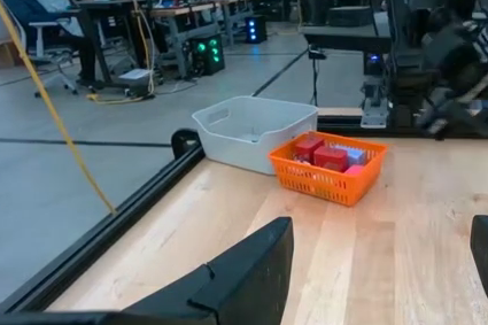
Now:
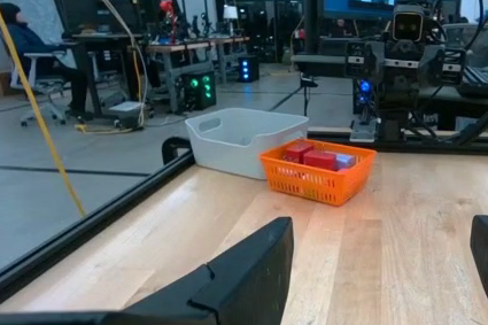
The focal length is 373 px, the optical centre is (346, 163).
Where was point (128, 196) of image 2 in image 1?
[142, 200]
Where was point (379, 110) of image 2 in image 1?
[391, 95]
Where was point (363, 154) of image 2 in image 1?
[374, 149]
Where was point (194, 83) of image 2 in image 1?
[201, 47]
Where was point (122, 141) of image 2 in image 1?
[134, 111]
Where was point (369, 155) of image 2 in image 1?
[380, 150]
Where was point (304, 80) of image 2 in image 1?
[313, 52]
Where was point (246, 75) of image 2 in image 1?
[253, 36]
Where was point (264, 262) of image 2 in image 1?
on the gripper
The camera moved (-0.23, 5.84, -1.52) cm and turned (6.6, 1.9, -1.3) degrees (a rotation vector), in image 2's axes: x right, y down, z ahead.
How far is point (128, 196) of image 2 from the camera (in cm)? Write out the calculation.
In image 1: (142, 200)
Lens distortion: small
Corrected for the turn = (142, 200) rotated by (-6.6, -1.9, 1.3) degrees = (120, 240)
Shift in y = 240 - 196 = 44 px
Pixels from centre = 240 - 163 = 77 px
Depth = (focal length × move down - pixels from centre × move ahead) / shift = (373 × 5.84 - 77 × (-1.52)) / 44 = (2178.32 - (-117.04)) / 44 = 2295.36 / 44 = 52.2 cm
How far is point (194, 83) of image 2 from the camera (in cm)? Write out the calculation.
In image 1: (201, 47)
Lens distortion: small
Corrected for the turn = (201, 47) rotated by (-6.6, -1.9, 1.3) degrees = (193, 88)
Shift in y = 88 - 83 = 5 px, too small to triangulate
Depth ≈ 459.3 cm
